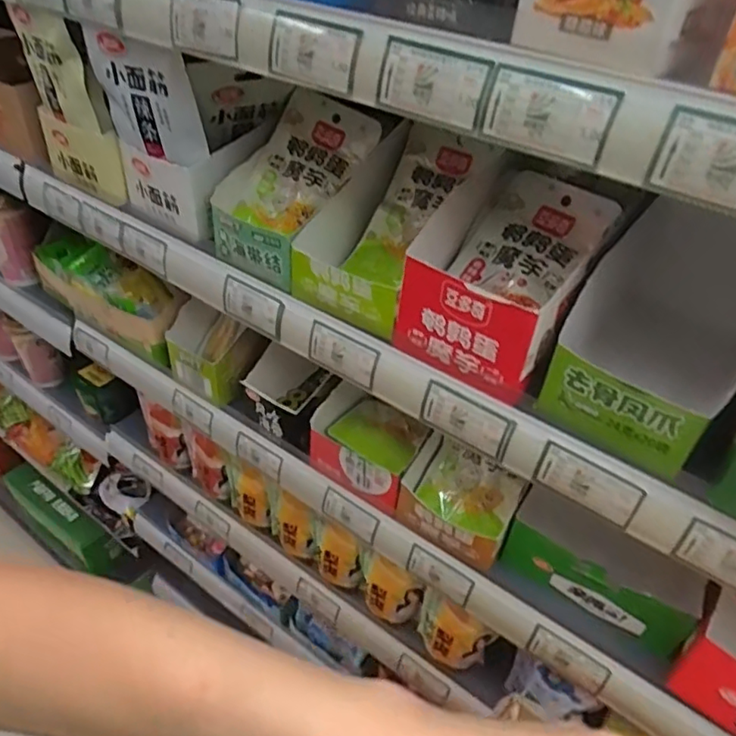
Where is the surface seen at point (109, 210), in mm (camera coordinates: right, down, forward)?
(-244, -149, 569)

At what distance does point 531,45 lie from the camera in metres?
0.302

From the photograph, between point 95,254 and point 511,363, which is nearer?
point 511,363

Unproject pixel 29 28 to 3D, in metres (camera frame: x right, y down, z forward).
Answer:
(-0.284, -0.285, 0.507)

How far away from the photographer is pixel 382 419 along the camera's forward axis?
0.603 metres

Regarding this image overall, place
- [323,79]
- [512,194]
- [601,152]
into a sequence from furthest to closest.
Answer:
[512,194]
[323,79]
[601,152]

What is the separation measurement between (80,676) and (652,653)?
16.58 inches

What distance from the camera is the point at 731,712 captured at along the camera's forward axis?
1.345ft

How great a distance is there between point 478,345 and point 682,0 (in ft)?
0.668

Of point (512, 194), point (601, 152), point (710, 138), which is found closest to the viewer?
point (710, 138)

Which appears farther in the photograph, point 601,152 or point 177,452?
point 177,452

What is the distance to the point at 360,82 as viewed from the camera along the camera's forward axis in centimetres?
34.6

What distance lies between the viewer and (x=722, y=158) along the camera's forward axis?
0.259m

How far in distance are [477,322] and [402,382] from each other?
8.4 cm

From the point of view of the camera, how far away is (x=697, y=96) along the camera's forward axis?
0.264m

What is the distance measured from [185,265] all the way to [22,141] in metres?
0.281

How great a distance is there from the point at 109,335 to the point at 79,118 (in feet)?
0.832

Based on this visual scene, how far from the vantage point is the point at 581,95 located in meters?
0.285

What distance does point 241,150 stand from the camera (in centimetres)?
52.1

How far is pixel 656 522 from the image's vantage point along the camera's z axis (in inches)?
14.14

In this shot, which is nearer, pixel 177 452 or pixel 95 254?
pixel 95 254

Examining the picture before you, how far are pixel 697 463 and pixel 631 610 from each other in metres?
0.185

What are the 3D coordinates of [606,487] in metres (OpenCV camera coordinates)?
(0.145, 0.073, 0.369)
